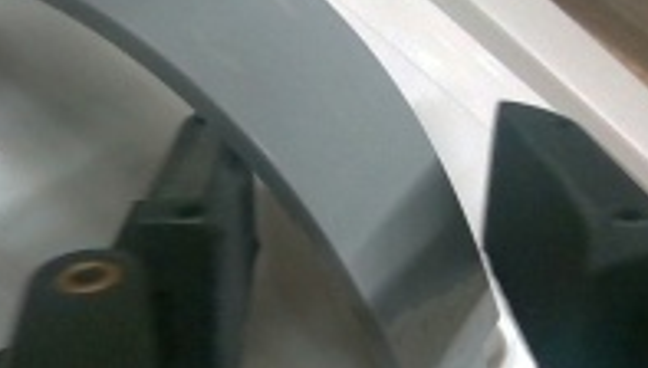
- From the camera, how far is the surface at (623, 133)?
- The surface at (623, 133) sits about 15.5 centimeters away.
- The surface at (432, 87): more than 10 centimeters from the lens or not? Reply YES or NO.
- YES
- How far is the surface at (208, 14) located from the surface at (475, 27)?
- Around 8.6 centimeters, point to point.
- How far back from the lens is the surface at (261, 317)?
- Roughly 11.0 centimeters.
